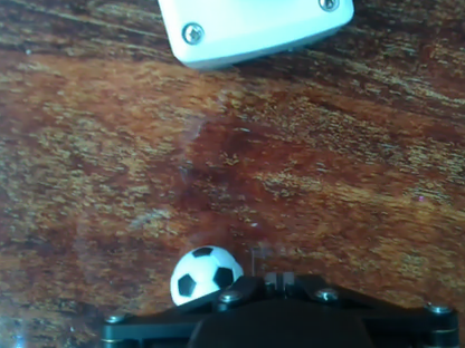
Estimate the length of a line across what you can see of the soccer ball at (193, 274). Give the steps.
Real size ≈ 3.2 cm
Endpoints: (171, 283), (233, 259)
Apparent size = √((233 - 171)² + (283 - 259)²) = 66 px
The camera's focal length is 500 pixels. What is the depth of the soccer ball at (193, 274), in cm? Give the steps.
Depth = focal length × real size / apparent size = 500 × 3.2 / 66 = 24.2 cm
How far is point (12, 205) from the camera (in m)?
0.254
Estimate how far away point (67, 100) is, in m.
0.252
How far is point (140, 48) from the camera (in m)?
0.253
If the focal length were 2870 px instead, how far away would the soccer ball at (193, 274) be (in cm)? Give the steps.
Depth = focal length × real size / apparent size = 2870 × 3.2 / 66 = 139.2 cm
